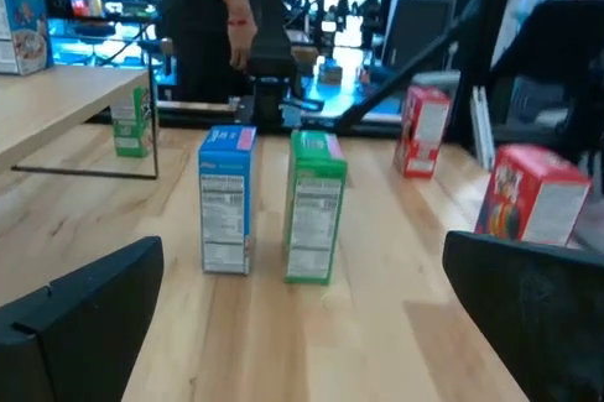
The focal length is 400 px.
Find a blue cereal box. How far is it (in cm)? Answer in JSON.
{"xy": [227, 168], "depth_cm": 34.0}
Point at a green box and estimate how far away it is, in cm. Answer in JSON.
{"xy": [317, 162], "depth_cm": 32.9}
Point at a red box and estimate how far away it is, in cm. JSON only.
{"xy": [537, 189], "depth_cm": 33.2}
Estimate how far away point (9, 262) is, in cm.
39.3
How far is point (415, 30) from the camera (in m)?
3.058
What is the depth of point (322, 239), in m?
0.360
